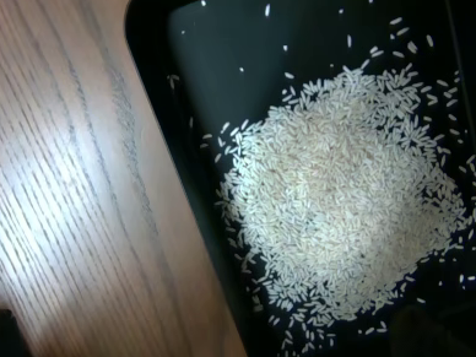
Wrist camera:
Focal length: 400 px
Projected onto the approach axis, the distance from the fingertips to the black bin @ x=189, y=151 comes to 16.1 cm.
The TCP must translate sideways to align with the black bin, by 0.8 cm left.
